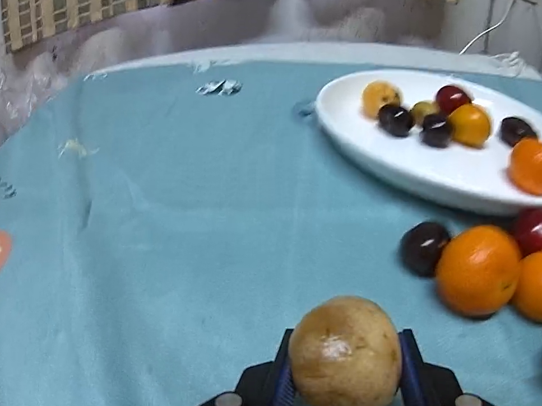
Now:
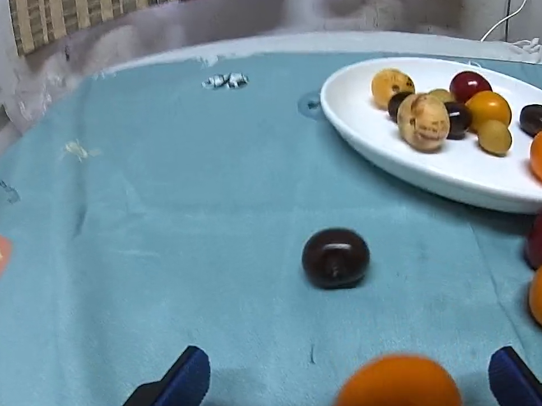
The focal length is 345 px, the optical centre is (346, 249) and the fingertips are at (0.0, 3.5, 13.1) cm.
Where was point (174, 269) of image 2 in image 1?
[183, 262]
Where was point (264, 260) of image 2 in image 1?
[269, 254]
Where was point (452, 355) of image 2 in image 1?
[444, 337]
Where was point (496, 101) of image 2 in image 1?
[478, 113]
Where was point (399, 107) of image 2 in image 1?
[388, 117]
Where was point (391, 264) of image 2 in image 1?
[386, 259]
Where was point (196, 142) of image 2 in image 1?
[195, 144]
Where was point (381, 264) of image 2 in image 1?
[377, 258]
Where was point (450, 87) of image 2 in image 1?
[435, 99]
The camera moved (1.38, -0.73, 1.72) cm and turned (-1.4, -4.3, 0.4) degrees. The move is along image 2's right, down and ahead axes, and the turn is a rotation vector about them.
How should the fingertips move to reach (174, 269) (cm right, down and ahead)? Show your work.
Same point in image 1: (183, 262)
Lens distortion: noticeable, but triangulation still works here
Without the rotation = (183, 262) rotated by (1.4, 4.3, -0.4) degrees = (214, 254)
Disparity in x = 214 - 174 = 40 px
Pixels from centre = 214 - 346 = -132 px
Depth = (focal length * move right - pixels from centre * move ahead) / disparity = (345 * 1.38 - (-132) * 1.72) / 40 = (476.1 - (-227.04)) / 40 = 703.14 / 40 = 17.6 cm
Right of the camera: about -9.7 cm
Down from the camera: about 1.1 cm
Offset = (right, down, depth) - fingertips = (-9.7, 1.1, 17.6) - (0.0, 3.5, 13.1) = (-9.7, -2.4, 4.5) cm
Would the fingertips close on that exact spot? no
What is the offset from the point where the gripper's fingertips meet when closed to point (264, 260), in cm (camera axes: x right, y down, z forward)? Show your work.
Same point in image 1: (269, 254)
Lens distortion: small
Without the rotation = (269, 254) rotated by (1.4, 4.3, -0.4) degrees = (296, 246)
Disparity in x = 296 - 264 = 32 px
Pixels from centre = 296 - 346 = -50 px
Depth = (focal length * move right - pixels from centre * move ahead) / disparity = (345 * 1.38 - (-50) * 1.72) / 32 = (476.1 - (-86)) / 32 = 562.1 / 32 = 17.6 cm
Right of the camera = (x - centre x) * depth / focal length = (264 - 346) * 17.6 / 345 = -4.2 cm
Down from the camera = (y - centre y) * depth / focal length = (260 - 249) * 17.6 / 345 = 0.6 cm
Offset = (right, down, depth) - fingertips = (-4.2, 0.6, 17.6) - (0.0, 3.5, 13.1) = (-4.2, -2.9, 4.5) cm
Would the fingertips close on that exact spot? no
